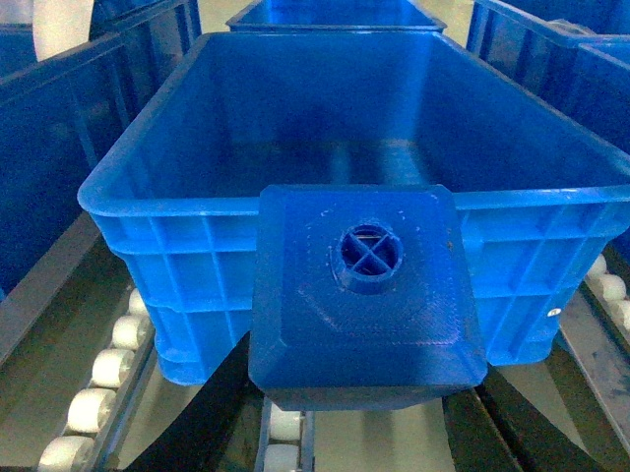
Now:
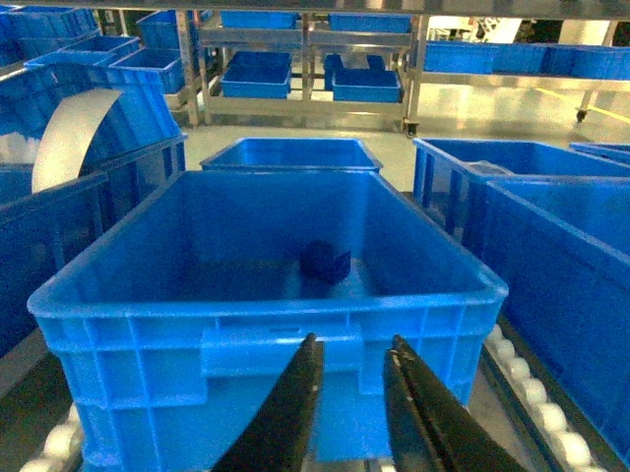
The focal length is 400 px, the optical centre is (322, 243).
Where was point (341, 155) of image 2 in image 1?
[382, 14]
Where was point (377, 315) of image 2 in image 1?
[500, 212]
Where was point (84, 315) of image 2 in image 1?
[150, 213]
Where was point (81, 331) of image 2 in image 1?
[146, 231]
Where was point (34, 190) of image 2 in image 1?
[41, 57]
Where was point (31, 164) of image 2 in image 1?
[28, 25]
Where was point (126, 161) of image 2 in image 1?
[139, 21]
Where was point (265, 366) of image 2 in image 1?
hidden
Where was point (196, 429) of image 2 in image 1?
hidden
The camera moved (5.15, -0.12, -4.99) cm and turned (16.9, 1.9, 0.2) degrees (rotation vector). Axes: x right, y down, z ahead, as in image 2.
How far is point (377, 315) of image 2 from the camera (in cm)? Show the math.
Same point in image 1: (500, 212)
Lens distortion: small
Corrected for the turn = (500, 212) rotated by (-16.9, -1.9, -0.2) degrees = (488, 330)
Disparity in x = 488 − 377 = 111 px
Pixels from centre = 488 − 322 = 166 px
Depth = (focal length × move right − pixels from centre × move ahead) ÷ disparity = (400 × 5.15 − 166 × (-4.99)) ÷ 111 = (2060 − (-828.34)) ÷ 111 = 2888.34 ÷ 111 = 26.0 cm
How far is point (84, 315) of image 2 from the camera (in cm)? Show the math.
Same point in image 1: (150, 213)
Lens distortion: small
Corrected for the turn = (150, 213) rotated by (-16.9, -1.9, -0.2) degrees = (130, 334)
Disparity in x = 130 − 84 = 46 px
Pixels from centre = 130 − 322 = -192 px
Depth = (focal length × move right − pixels from centre × move ahead) ÷ disparity = (400 × 5.15 − (-192) × (-4.99)) ÷ 46 = (2060 − 958.08) ÷ 46 = 1101.92 ÷ 46 = 24.0 cm
